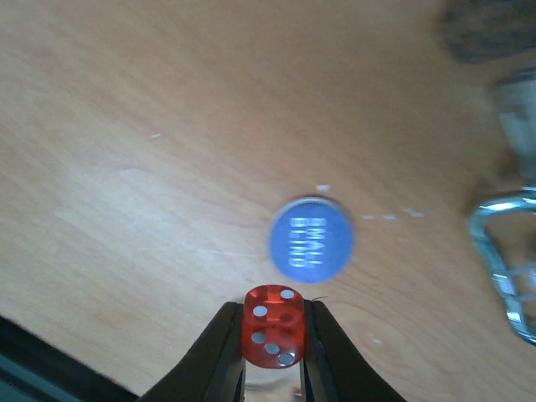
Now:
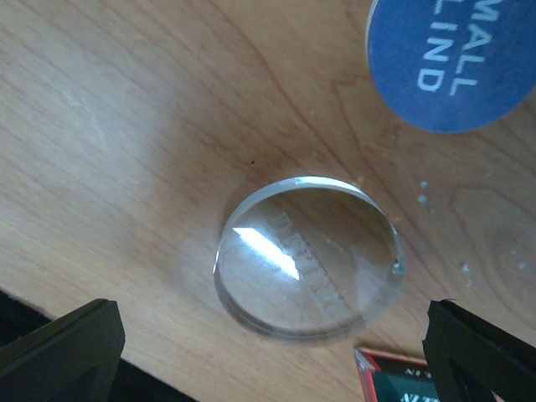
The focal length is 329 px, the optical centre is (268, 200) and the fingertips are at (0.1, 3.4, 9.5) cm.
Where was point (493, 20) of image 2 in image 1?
[323, 238]
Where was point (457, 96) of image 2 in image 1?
[315, 268]
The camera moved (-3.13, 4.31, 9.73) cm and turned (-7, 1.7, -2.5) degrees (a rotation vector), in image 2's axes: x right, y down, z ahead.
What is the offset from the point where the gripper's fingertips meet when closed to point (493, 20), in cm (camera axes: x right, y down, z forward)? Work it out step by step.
Match in image 1: (323, 238)
Lens distortion: small
With the camera's turn undone = (323, 238) rotated by (7, -1.7, 2.5) degrees = (312, 200)
Shift in x = 312 - 493 = -181 px
Pixels from centre = 312 - 268 = 44 px
Depth = (focal length * move right - pixels from centre * move ahead) / shift = (329 * (-3.13) - 44 * 9.73) / (-181) = (-1029.77 - 428.12) / (-181) = -1457.89 / (-181) = 8.1 cm
Right of the camera = (x - centre x) * depth / focal length = (493 - 268) * 8.1 / 329 = 5.5 cm
Down from the camera = (y - centre y) * depth / focal length = (20 - 200) * 8.1 / 329 = -4.4 cm
From the fingertips = (right, down, depth) - fingertips = (5.5, -4.4, 8.1) - (0.1, 3.4, 9.5) = (5.4, -7.8, -1.4) cm
Would the fingertips close on that exact spot? no
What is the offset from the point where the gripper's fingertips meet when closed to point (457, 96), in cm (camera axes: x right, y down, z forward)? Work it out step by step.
Match in image 1: (315, 268)
Lens distortion: small
With the camera's turn undone = (315, 268) rotated by (7, -1.7, 2.5) degrees = (302, 228)
Shift in x = 302 - 457 = -155 px
Pixels from centre = 302 - 268 = 34 px
Depth = (focal length * move right - pixels from centre * move ahead) / shift = (329 * (-3.13) - 34 * 9.73) / (-155) = (-1029.77 - 330.82) / (-155) = -1360.59 / (-155) = 8.8 cm
Right of the camera = (x - centre x) * depth / focal length = (457 - 268) * 8.8 / 329 = 5.1 cm
Down from the camera = (y - centre y) * depth / focal length = (96 - 200) * 8.8 / 329 = -2.8 cm
From the fingertips = (right, down, depth) - fingertips = (5.1, -2.8, 8.8) - (0.1, 3.4, 9.5) = (5.0, -6.2, -0.7) cm
Would the fingertips close on that exact spot? no
